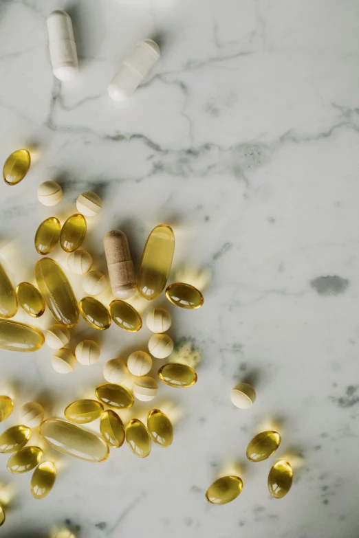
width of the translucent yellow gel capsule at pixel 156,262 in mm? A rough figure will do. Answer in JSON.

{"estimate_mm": 9}

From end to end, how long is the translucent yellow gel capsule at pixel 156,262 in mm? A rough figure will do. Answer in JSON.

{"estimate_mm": 23}

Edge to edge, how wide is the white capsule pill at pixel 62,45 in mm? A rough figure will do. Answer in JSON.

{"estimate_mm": 8}

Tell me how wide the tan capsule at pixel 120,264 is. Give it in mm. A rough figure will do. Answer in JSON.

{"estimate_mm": 8}

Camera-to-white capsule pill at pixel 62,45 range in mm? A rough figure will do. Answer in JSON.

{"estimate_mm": 170}

